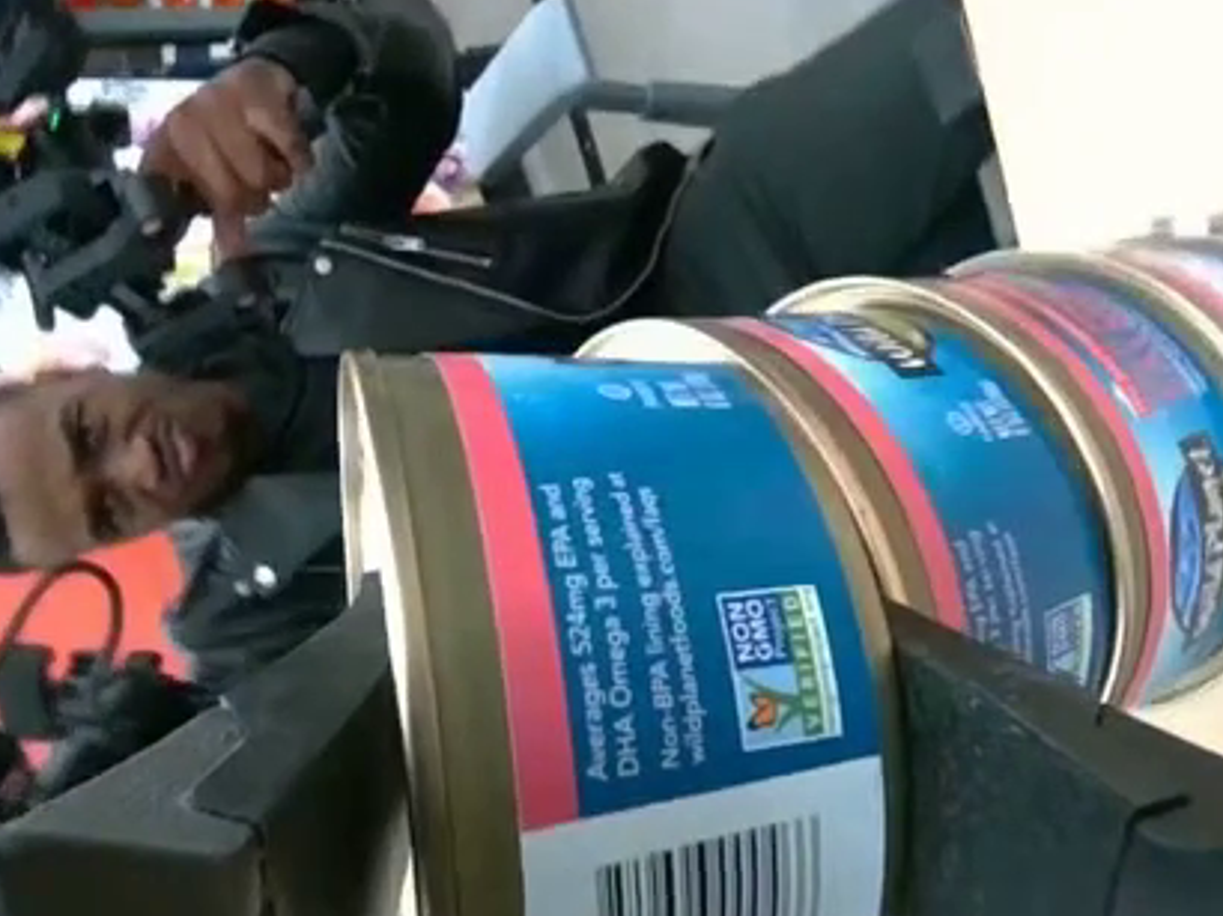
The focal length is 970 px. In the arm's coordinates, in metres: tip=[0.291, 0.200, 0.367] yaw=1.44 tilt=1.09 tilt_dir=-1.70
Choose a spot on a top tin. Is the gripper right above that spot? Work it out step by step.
Top tin: pixel (621, 675)
Spot straight below the gripper: right of the picture
Error right in the picture: about 0.023 m (measured parallel to the ground, though from here the point appears left of the landing spot)
Error up in the picture: about 0.011 m
Picture right, in the arm's axes = (cos(yaw), sin(yaw)) = (cos(1.44), sin(1.44)) = (0.130, 0.991)
Picture up, in the arm's axes = (-sin(yaw), cos(yaw)) = (-0.991, 0.130)
Move = error right * picture right + error up * picture up = 0.023 * (0.130, 0.991) + 0.011 * (-0.991, 0.130) = (-0.008, 0.024) m
New position = tip + move = (0.291, 0.200) + (-0.008, 0.024) = (0.283, 0.224) m
Length of the move = sqrt((-0.008)^2 + 0.024^2) = 0.025 m
Lined up (within 0.02 m)? 0.025 >= 0.02, so no
